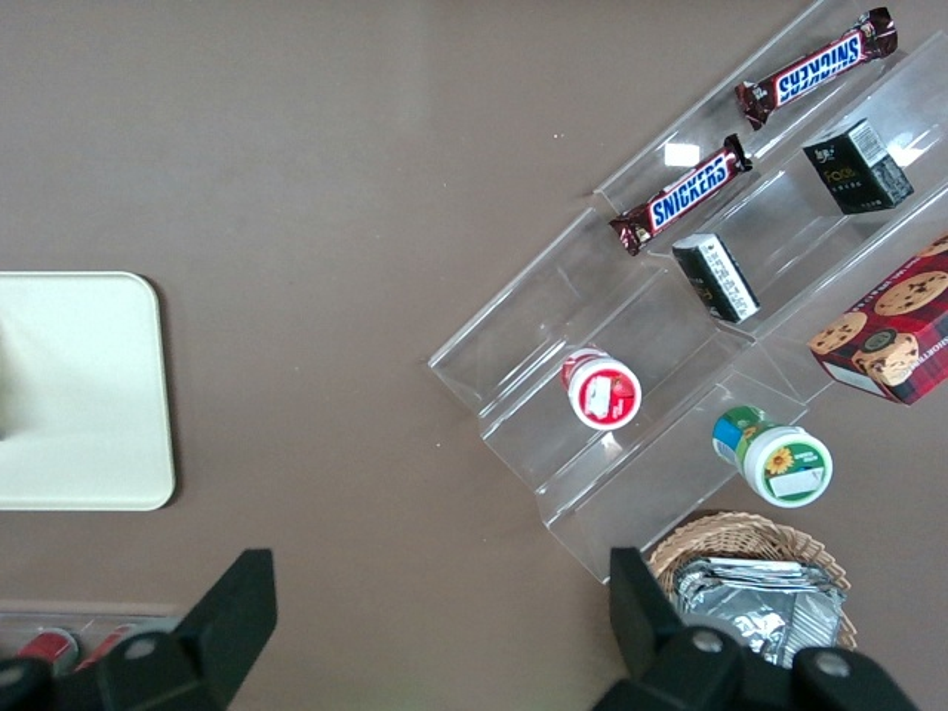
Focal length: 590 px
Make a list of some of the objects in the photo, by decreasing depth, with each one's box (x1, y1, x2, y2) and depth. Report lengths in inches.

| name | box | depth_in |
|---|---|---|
| wicker basket | [649, 513, 856, 649] | 24.1 |
| clear plastic tiered shelf | [430, 1, 948, 579] | 22.8 |
| chocolate bar | [610, 135, 752, 255] | 20.3 |
| white green plastic jar | [712, 406, 832, 508] | 14.8 |

